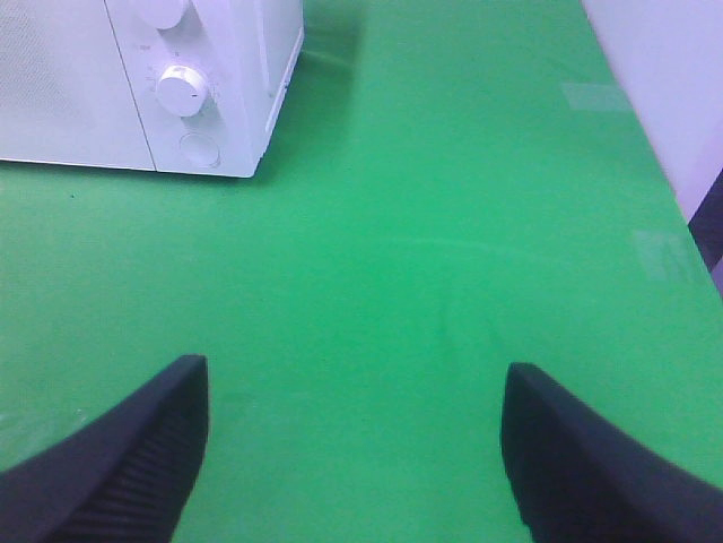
Sideways move to line up with the microwave at (136, 101), please. -> left 18.0 centimetres
For pointing straight at the microwave at (136, 101), is the needed shift up or down in the camera frame? -> up
